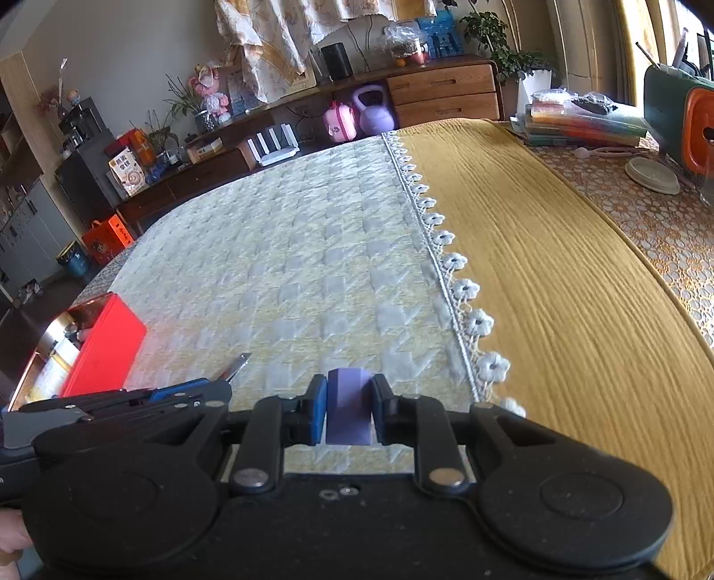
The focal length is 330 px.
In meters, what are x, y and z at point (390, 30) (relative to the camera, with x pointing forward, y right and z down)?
(1.116, 0.181, -1.241)

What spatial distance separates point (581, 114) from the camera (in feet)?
1.055

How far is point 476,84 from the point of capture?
46.81 inches

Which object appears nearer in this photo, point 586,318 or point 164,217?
point 586,318

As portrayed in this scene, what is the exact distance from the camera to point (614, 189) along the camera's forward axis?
269 mm

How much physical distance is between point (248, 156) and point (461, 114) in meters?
1.131

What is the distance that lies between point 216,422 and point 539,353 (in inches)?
7.28

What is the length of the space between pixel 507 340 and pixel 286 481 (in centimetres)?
18.2

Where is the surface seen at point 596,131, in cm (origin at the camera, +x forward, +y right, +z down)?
(31.9, 34.2, -24.0)

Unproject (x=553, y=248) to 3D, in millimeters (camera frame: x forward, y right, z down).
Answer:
(239, 170, -47)

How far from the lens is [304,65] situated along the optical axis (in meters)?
1.392

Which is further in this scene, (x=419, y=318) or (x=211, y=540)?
(x=419, y=318)

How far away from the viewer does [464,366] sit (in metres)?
0.194

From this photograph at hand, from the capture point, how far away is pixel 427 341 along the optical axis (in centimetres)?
21.6

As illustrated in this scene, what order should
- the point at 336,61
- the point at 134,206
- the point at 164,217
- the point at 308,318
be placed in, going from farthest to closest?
1. the point at 134,206
2. the point at 336,61
3. the point at 164,217
4. the point at 308,318

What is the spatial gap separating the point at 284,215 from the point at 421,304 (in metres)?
0.251

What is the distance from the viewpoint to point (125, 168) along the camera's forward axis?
1756 mm

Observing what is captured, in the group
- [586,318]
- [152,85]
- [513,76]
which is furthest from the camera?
[152,85]

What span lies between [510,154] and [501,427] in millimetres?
408

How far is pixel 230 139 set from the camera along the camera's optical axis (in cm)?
165.2

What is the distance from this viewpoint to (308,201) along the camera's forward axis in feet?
1.391

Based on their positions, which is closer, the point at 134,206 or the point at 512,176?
the point at 512,176

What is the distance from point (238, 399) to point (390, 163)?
0.366 m
